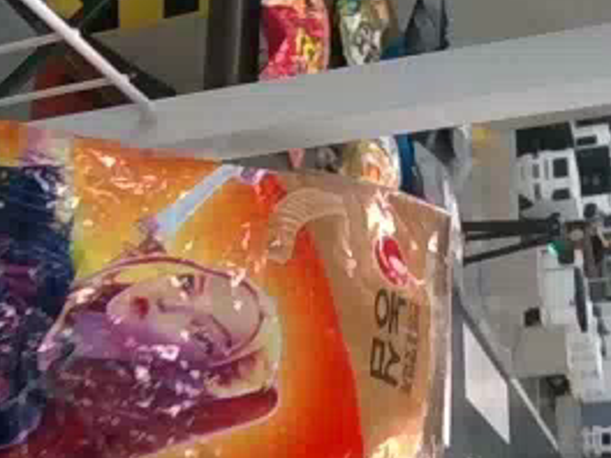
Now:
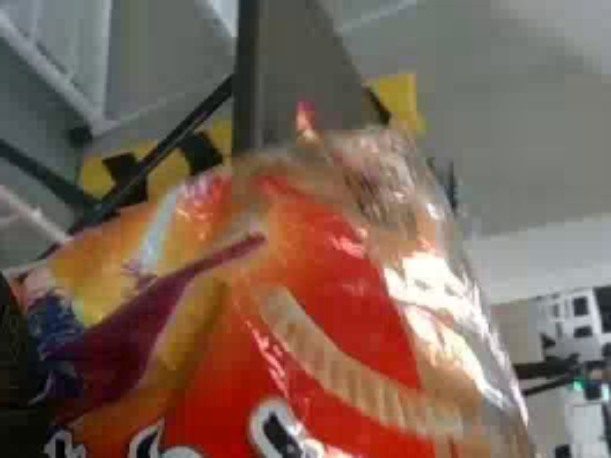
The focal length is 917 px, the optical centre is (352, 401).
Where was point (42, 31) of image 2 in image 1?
out of view
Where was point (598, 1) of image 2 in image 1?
out of view
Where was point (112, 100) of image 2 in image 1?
out of view
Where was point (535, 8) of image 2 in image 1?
out of view
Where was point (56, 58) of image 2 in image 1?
out of view
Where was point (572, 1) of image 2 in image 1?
out of view
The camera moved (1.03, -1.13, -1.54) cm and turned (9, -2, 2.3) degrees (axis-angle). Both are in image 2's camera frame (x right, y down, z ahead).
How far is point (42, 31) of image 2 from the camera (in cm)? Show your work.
Match in image 1: out of view, so can't triangulate
Estimated depth ≈ 192.5 cm
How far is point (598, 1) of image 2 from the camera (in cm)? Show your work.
Match in image 1: out of view, so can't triangulate
Estimated depth ≈ 16.1 cm
